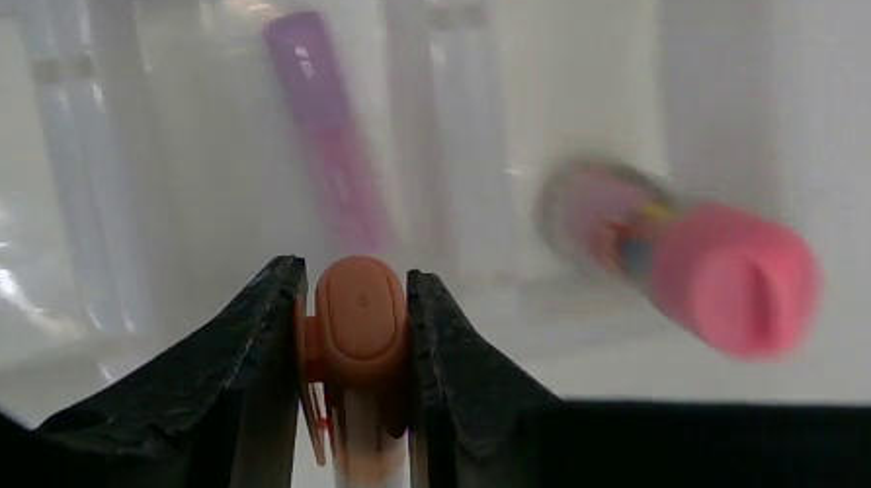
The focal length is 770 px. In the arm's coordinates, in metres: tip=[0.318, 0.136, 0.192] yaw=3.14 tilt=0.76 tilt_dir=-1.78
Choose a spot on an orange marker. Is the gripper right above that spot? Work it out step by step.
Orange marker: pixel (354, 346)
Spot straight below the gripper: (355, 284)
Offset right in the image: about -0.004 m
Offset up in the image: about -0.002 m
Image right, in the arm's axes = (cos(yaw), sin(yaw)) = (cos(3.14), sin(3.14)) = (-1.000, 0.002)
Image up, in the arm's axes = (-sin(yaw), cos(yaw)) = (-0.002, -1.000)
Move = offset right * image right + offset up * image up = -0.004 * (-1.000, 0.002) + (-0.002) * (-0.002, -1.000) = (0.004, 0.002) m
Target = tip + move = (0.318, 0.136) + (0.004, 0.002) = (0.322, 0.138) m
Distance to move = sqrt(0.004^2 + 0.002^2) = 0.004 m
Lined up (within 0.02 m)? 0.004 < 0.02, so yes
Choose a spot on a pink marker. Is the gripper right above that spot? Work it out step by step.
Pink marker: pixel (297, 40)
Spot straight below the gripper: (355, 284)
Offset right in the image: about 0.001 m
Offset up in the image: about 0.057 m
Image right, in the arm's axes = (cos(yaw), sin(yaw)) = (cos(3.14), sin(3.14)) = (-1.000, 0.002)
Image up, in the arm's axes = (-sin(yaw), cos(yaw)) = (-0.002, -1.000)
Move = offset right * image right + offset up * image up = 0.001 * (-1.000, 0.002) + 0.057 * (-0.002, -1.000) = (-0.001, -0.057) m
Target = tip + move = (0.318, 0.136) + (-0.001, -0.057) = (0.317, 0.079) m
Distance to move = sqrt((-0.001)^2 + (-0.057)^2) = 0.057 m
Lined up (within 0.02 m)? 0.057 >= 0.02, so no
